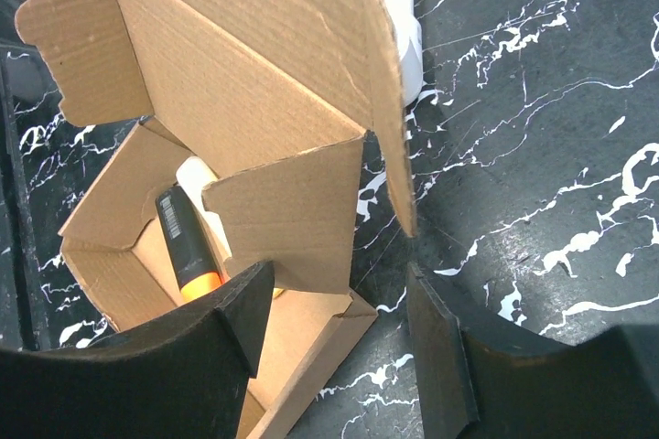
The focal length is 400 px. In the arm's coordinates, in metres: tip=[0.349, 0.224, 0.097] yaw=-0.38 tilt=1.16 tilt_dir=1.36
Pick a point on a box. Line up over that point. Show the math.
Box: pixel (261, 78)
Spot straight below the gripper: (336, 270)
Error right in the image ≈ -0.014 m
Error up in the image ≈ 0.064 m
Image right, in the arm's axes = (cos(yaw), sin(yaw)) = (cos(-0.38), sin(-0.38)) = (0.929, -0.371)
Image up, in the arm's axes = (-sin(yaw), cos(yaw)) = (0.371, 0.929)
Move = error right * image right + error up * image up = -0.014 * (0.929, -0.371) + 0.064 * (0.371, 0.929) = (0.011, 0.065) m
New position = tip + move = (0.349, 0.224) + (0.011, 0.065) = (0.360, 0.289) m
Distance to move = sqrt(0.011^2 + 0.065^2) = 0.066 m
Lined up before the move (within 0.02 m)? 0.066 >= 0.02, so no
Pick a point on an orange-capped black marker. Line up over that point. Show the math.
Orange-capped black marker: pixel (193, 262)
Spot straight below the gripper: (336, 270)
Error right in the image ≈ -0.126 m
Error up in the image ≈ 0.020 m
Image right, in the arm's axes = (cos(yaw), sin(yaw)) = (cos(-0.38), sin(-0.38)) = (0.929, -0.371)
Image up, in the arm's axes = (-sin(yaw), cos(yaw)) = (0.371, 0.929)
Move = error right * image right + error up * image up = -0.126 * (0.929, -0.371) + 0.020 * (0.371, 0.929) = (-0.110, 0.065) m
New position = tip + move = (0.349, 0.224) + (-0.110, 0.065) = (0.239, 0.289) m
Distance to move = sqrt((-0.110)^2 + 0.065^2) = 0.128 m
Lined up before the move (within 0.02 m)? 0.128 >= 0.02, so no
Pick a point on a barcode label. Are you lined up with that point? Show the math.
Barcode label: pixel (169, 215)
Spot straight below the gripper: (336, 270)
Error right in the image ≈ -0.153 m
Error up in the image ≈ 0.055 m
Image right, in the arm's axes = (cos(yaw), sin(yaw)) = (cos(-0.38), sin(-0.38)) = (0.929, -0.371)
Image up, in the arm's axes = (-sin(yaw), cos(yaw)) = (0.371, 0.929)
Move = error right * image right + error up * image up = -0.153 * (0.929, -0.371) + 0.055 * (0.371, 0.929) = (-0.122, 0.108) m
New position = tip + move = (0.349, 0.224) + (-0.122, 0.108) = (0.227, 0.332) m
Distance to move = sqrt((-0.122)^2 + 0.108^2) = 0.163 m
Lined up (within 0.02 m)? 0.163 >= 0.02, so no
